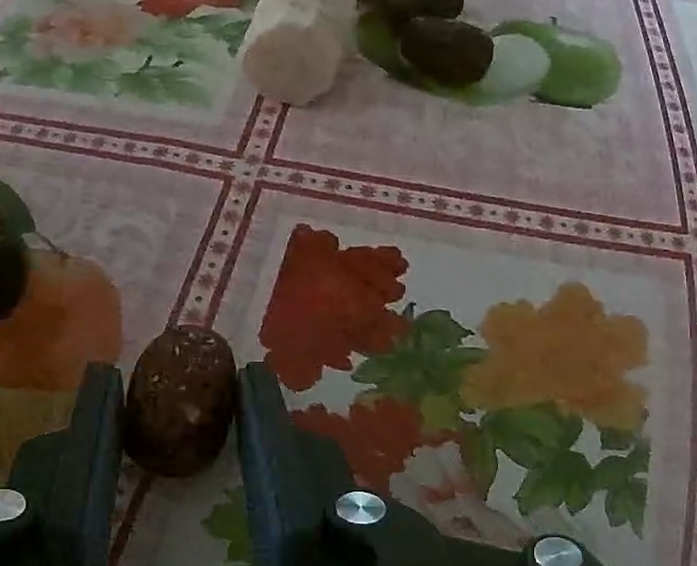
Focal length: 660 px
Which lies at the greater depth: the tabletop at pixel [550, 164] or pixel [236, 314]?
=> It would be the tabletop at pixel [550, 164].
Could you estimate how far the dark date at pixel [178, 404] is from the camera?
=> 0.109 metres, roughly.
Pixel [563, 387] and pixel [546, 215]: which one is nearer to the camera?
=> The closer one is pixel [563, 387].
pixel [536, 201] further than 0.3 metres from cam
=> No
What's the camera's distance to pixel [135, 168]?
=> That's 0.161 metres.
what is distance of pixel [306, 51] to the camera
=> Pixel [306, 51] sits about 0.158 metres away.
